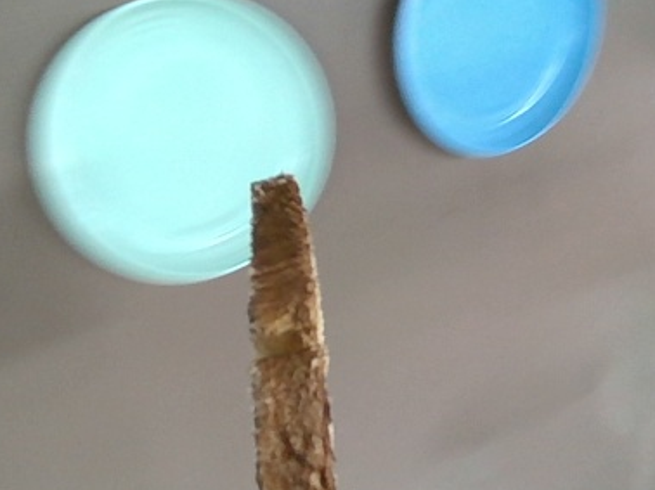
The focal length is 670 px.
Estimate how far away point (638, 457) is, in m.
0.934
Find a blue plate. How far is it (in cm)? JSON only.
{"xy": [501, 23], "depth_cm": 55.4}
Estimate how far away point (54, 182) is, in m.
0.434
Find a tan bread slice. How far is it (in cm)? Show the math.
Pixel: (290, 378)
Opposite edges: (252, 376), (327, 373)
Size in the image = √((327 - 252)² + (376 - 373)²) = 75 px
True size ≈ 1.4 cm
Distance from the camera = focal length · true size / size in the image = 670 · 1.4 / 75 = 12.5 cm
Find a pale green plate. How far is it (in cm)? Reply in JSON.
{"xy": [181, 135], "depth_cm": 47.3}
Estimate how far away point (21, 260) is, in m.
0.462
